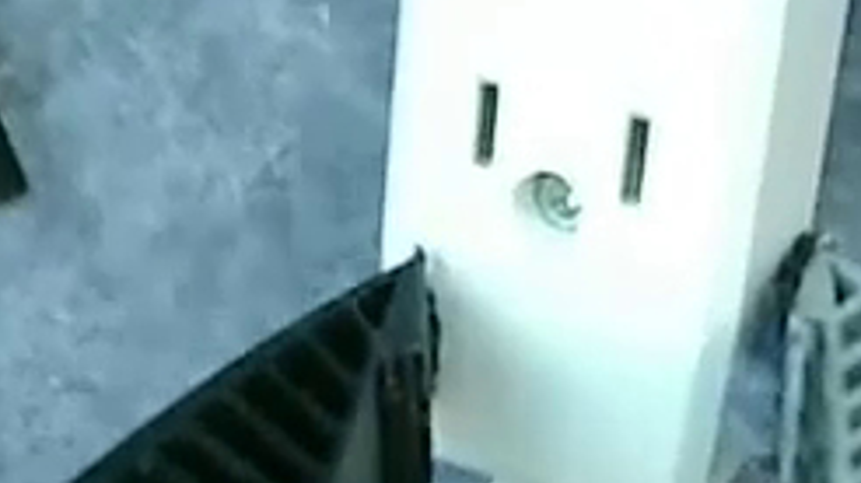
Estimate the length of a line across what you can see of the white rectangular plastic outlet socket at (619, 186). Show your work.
Actual span ≈ 3.5 cm
Endpoints: (391, 150), (810, 216)
Span in pixels = √((810 − 391)² + (216 − 150)²) = 424 px
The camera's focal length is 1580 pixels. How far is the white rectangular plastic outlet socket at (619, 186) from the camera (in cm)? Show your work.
Depth = focal length × actual span ÷ span in pixels = 1580 × 3.5 ÷ 424 = 13.0 cm
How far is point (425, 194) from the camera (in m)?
0.13
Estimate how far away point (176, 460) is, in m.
0.10
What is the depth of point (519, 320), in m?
0.13
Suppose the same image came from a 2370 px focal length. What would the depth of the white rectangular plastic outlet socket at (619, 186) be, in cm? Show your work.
Depth = focal length × actual span ÷ span in pixels = 2370 × 3.5 ÷ 424 = 19.6 cm
